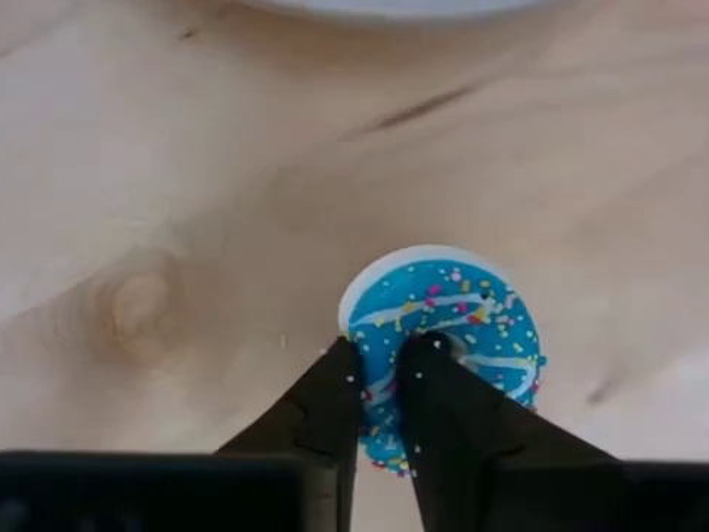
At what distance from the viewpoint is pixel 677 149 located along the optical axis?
0.125m

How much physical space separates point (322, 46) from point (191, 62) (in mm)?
29

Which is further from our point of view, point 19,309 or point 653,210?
point 653,210

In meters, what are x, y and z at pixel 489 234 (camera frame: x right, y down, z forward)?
(0.033, -0.008, 0.120)

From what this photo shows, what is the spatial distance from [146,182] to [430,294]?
0.217ft

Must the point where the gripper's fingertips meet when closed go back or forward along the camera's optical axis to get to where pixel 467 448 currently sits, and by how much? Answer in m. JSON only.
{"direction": "back", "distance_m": 0.048}

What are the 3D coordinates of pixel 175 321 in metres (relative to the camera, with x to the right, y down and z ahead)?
(-0.042, 0.013, 0.109)

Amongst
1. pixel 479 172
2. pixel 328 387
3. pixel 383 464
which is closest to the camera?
pixel 328 387

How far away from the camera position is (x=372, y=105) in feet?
0.358

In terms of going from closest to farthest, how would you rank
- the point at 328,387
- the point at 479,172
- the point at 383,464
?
the point at 328,387
the point at 383,464
the point at 479,172

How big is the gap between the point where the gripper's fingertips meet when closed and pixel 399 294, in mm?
19

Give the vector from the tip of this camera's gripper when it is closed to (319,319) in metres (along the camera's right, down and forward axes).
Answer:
(-0.010, -0.007, 0.006)

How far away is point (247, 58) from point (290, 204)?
3.3cm

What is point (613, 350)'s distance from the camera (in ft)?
0.432

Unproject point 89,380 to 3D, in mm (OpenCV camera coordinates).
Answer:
(-63, 27, 108)

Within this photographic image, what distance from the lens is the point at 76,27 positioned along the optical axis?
95mm

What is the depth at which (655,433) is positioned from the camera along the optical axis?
0.139 metres

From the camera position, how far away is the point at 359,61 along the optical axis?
107mm

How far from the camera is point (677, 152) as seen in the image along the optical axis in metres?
0.125

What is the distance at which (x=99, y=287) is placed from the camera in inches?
4.12

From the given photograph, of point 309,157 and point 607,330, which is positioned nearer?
point 309,157

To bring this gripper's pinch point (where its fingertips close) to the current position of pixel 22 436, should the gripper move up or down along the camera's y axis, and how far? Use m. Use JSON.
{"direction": "down", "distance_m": 0.021}

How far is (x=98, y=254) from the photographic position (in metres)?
0.103

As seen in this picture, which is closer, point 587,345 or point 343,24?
point 343,24

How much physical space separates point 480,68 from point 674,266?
7.3 centimetres

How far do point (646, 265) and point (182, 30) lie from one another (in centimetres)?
12.6
